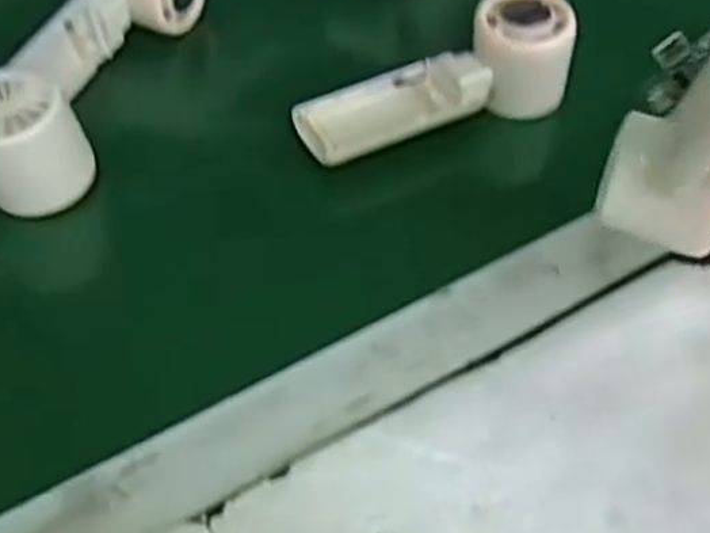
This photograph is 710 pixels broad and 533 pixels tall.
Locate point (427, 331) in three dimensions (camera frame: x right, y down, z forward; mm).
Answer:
(35, 31, 452)

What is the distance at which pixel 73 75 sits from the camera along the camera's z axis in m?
0.56

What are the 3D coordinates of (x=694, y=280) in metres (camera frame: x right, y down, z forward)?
(0.163, 0.006, 0.449)

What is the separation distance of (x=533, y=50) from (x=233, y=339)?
0.27 metres

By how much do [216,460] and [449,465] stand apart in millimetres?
98

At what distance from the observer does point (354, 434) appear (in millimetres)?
404

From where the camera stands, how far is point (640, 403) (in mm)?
404

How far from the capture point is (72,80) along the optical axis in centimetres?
56.0

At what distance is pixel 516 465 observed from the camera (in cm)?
39.1

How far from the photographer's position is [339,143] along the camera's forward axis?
51.0cm

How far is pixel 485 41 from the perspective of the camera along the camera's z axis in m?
0.53

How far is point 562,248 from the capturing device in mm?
484

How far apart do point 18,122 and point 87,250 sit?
0.10m

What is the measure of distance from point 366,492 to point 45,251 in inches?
9.84

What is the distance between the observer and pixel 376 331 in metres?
0.45

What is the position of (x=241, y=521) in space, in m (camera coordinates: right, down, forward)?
(-0.044, 0.100, 0.381)

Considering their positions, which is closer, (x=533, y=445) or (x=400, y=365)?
(x=533, y=445)

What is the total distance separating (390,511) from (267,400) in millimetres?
81

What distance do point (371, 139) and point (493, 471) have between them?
0.660 ft
